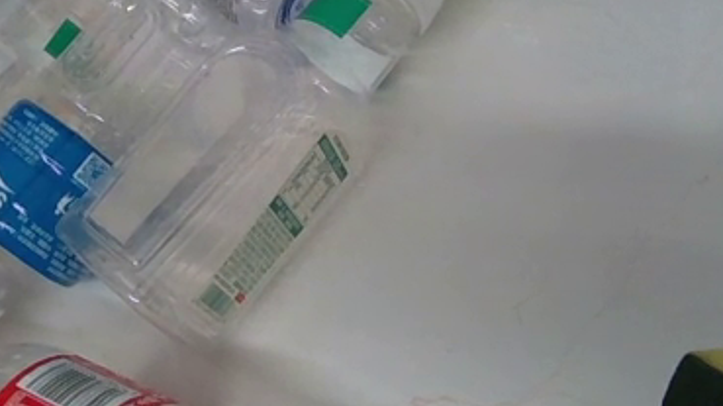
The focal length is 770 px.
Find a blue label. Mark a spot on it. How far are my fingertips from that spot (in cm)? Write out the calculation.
Where the fingertips would meet: at (285, 383), depth ≈ 9.4 cm
Blue label: at (32, 167), depth ≈ 27.5 cm
Ahead = object depth − fingertip depth = 27.5 − 9.4 = 18.1 cm
Right of the fingertips ≈ -8.8 cm
Down from the fingertips ≈ -1.2 cm
Straight-line distance = √(ahead² + right² + down²) = √(18.1² + (-8.8)² + (-1.2)²) = 20.2 cm
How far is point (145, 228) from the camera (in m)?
0.250
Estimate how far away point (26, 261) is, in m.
0.275
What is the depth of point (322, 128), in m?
0.260
